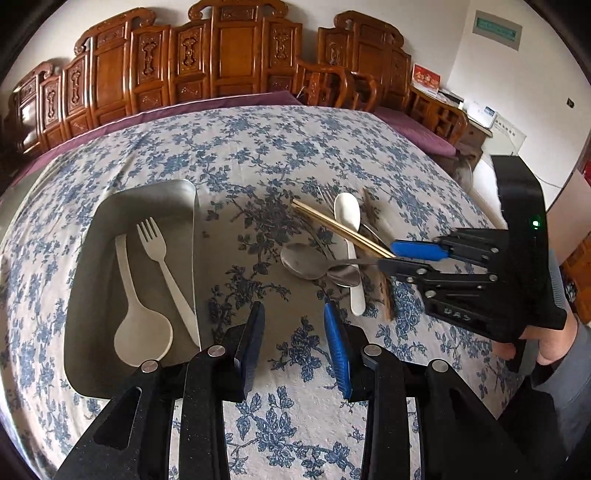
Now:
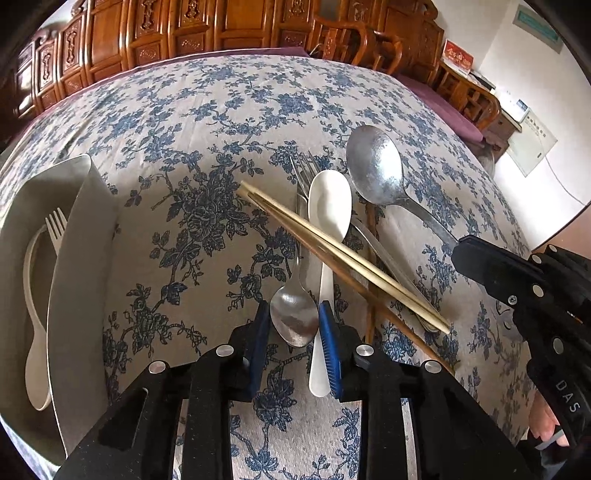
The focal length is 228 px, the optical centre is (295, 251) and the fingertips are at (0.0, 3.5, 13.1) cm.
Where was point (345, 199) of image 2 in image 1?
[356, 209]
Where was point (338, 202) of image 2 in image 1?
[352, 211]
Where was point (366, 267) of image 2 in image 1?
[376, 247]
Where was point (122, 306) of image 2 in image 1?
[223, 281]
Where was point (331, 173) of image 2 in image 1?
[345, 194]
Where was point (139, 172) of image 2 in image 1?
[209, 198]
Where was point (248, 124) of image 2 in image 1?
[278, 166]
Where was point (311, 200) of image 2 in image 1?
[336, 212]
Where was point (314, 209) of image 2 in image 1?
[338, 217]
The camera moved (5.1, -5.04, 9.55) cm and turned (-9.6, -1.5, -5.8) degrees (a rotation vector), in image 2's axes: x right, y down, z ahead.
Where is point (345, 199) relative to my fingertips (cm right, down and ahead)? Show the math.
In image 1: (356, 209)
Lens distortion: small
With the camera's turn undone = (356, 209) rotated by (9.6, 1.5, 5.8) degrees = (371, 175)
Shift in x = 371 − 345 = 26 px
Pixels from centre = 371 − 295 = 76 px
Depth = (focal length × move right − pixels from centre × move ahead) ÷ shift = (228 × 5.1 − 76 × 9.55) ÷ 26 = (1162.8 − 725.8) ÷ 26 = 437 ÷ 26 = 16.8 cm
Right of the camera ≈ 3.8 cm
Down from the camera ≈ -3.9 cm
Offset = (right, down, depth) − fingertips = (3.8, -3.9, 16.8) − (0.0, 3.5, 13.1) = (3.8, -7.4, 3.7) cm
Between the fingers? no
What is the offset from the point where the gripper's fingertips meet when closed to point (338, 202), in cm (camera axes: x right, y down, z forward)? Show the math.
In image 1: (352, 211)
Lens distortion: small
With the camera's turn undone = (352, 211) rotated by (9.6, 1.5, 5.8) degrees = (367, 176)
Shift in x = 367 − 338 = 29 px
Pixels from centre = 367 − 295 = 72 px
Depth = (focal length × move right − pixels from centre × move ahead) ÷ shift = (228 × 5.1 − 72 × 9.55) ÷ 29 = (1162.8 − 687.6) ÷ 29 = 475.2 ÷ 29 = 16.4 cm
Right of the camera ≈ 3.2 cm
Down from the camera ≈ -3.6 cm
Offset = (right, down, depth) − fingertips = (3.2, -3.6, 16.4) − (0.0, 3.5, 13.1) = (3.2, -7.1, 3.3) cm
Between the fingers? no
